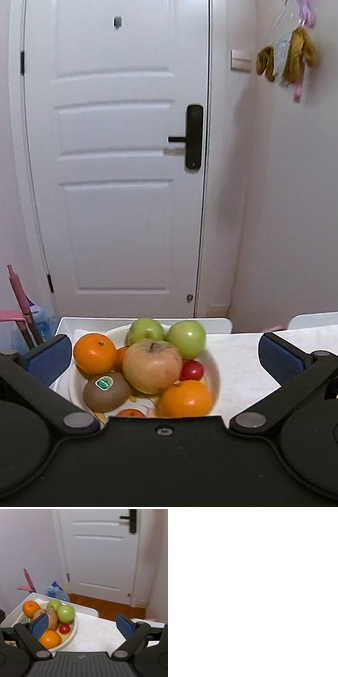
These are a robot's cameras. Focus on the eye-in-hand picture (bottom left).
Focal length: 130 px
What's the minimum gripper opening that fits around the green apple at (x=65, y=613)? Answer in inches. Looks like 2.1 in.
